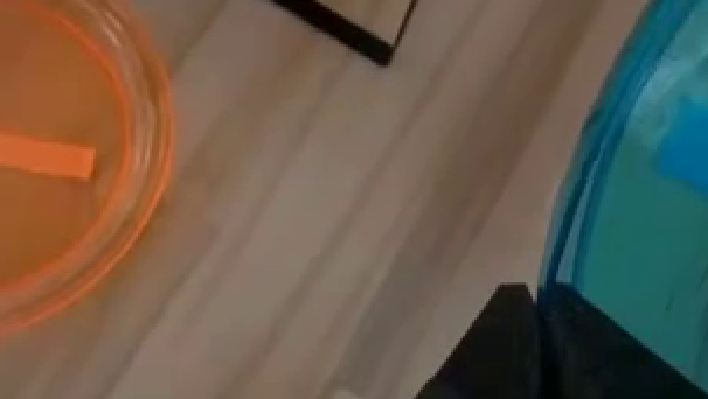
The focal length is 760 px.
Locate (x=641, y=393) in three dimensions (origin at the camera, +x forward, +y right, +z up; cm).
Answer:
(6.9, 2.7, -1.9)

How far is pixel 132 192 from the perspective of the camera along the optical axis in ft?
1.004

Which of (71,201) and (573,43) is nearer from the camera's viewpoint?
(71,201)

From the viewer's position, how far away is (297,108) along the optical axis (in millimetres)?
323

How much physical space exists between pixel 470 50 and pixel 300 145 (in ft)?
0.295

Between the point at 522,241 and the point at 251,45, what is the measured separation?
0.465 feet

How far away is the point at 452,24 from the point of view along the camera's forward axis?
0.343 m

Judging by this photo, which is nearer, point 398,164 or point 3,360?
point 3,360

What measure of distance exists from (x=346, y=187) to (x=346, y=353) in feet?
0.221

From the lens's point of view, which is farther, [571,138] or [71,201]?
[571,138]

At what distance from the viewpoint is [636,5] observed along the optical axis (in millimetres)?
359

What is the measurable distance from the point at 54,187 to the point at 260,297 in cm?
8.6

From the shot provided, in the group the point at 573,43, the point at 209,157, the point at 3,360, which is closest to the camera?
the point at 3,360

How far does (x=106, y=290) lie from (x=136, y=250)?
0.018 meters

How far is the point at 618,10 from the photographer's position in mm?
357

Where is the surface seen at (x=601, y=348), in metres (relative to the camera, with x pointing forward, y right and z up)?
(0.080, 0.027, -0.017)

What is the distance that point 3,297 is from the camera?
29.1 cm

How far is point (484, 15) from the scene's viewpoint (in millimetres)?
346

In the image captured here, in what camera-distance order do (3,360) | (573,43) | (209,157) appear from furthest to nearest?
(573,43)
(209,157)
(3,360)

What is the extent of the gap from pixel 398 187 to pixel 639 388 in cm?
25.1

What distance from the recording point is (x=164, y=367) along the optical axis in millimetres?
292

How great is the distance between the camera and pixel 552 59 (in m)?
0.345

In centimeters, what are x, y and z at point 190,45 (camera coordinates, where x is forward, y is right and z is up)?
(32.4, -6.5, 6.3)
